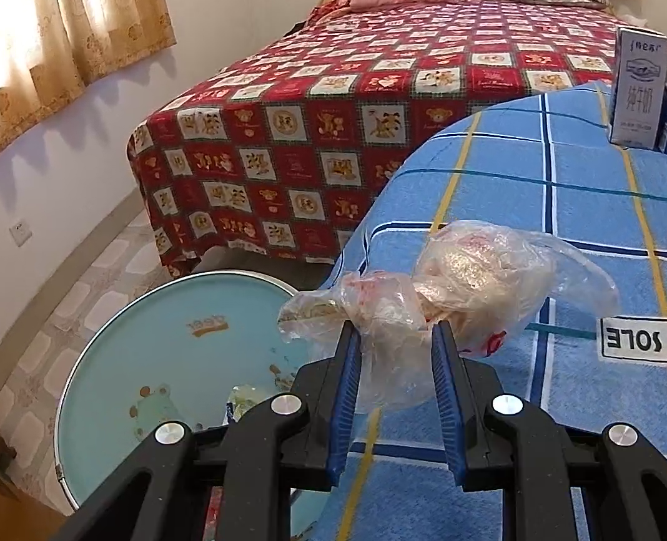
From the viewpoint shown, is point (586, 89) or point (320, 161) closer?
point (586, 89)

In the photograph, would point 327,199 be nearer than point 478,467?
No

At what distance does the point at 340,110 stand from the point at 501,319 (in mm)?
616

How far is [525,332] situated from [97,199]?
1.903 m

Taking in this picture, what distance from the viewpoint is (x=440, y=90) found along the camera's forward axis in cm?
57.5

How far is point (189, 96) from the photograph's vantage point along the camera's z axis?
87.1cm

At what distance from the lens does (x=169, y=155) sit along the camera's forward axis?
898mm

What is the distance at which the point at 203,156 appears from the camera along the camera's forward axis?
2.819 ft

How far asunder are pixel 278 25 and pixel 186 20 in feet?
2.742

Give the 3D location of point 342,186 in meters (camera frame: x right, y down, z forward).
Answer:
(0.017, -0.172, 0.784)

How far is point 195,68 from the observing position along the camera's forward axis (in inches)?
80.19

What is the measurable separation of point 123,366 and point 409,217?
274 mm

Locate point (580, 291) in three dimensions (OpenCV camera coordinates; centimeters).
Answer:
(12.1, 1.3, 16.2)

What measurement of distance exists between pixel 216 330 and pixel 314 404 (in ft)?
0.897

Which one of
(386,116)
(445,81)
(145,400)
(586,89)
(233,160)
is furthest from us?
(233,160)

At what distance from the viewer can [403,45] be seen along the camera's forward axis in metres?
0.841

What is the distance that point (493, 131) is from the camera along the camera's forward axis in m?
0.355

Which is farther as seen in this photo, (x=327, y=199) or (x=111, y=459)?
(x=327, y=199)

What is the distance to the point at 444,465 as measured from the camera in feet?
0.480

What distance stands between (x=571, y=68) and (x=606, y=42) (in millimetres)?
472

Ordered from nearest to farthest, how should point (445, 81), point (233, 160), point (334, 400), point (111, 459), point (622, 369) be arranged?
1. point (334, 400)
2. point (622, 369)
3. point (111, 459)
4. point (445, 81)
5. point (233, 160)

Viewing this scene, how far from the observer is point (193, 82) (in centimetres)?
205.0

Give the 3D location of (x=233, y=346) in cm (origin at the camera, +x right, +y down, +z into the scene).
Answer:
(-9.4, 7.0, 34.6)
